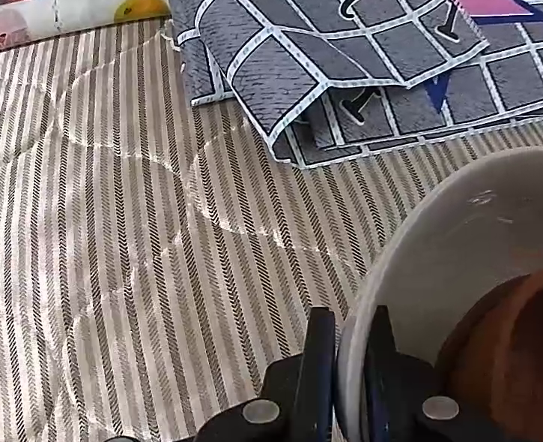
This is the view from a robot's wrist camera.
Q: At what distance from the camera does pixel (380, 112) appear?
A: Pixel (380, 112) sits about 25.7 cm away.
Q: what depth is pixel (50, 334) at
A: Somewhere near 19.1 cm.
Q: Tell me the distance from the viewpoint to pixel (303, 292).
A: 21.1 cm or so.
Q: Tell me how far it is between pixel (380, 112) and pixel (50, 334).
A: I get 21.2 cm.
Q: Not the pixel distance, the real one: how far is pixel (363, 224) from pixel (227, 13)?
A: About 12.9 cm.
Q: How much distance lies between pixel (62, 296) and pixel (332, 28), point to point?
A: 20.2 cm or so.
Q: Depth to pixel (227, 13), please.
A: I'd say 21.6 cm.
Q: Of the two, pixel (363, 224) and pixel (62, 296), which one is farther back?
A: That would be pixel (363, 224).
